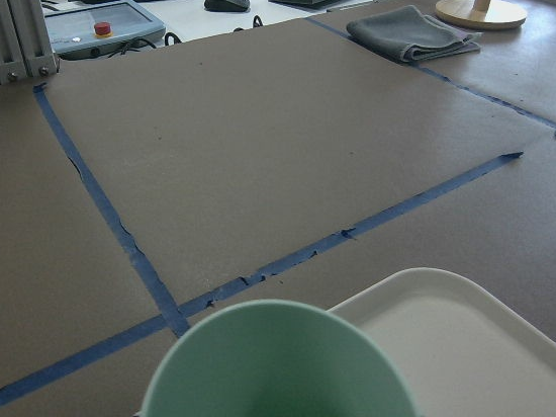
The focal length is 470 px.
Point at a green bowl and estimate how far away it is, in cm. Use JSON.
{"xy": [261, 358], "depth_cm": 19.0}
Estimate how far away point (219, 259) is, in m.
0.302
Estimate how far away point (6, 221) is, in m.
0.334
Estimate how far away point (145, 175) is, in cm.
38.0
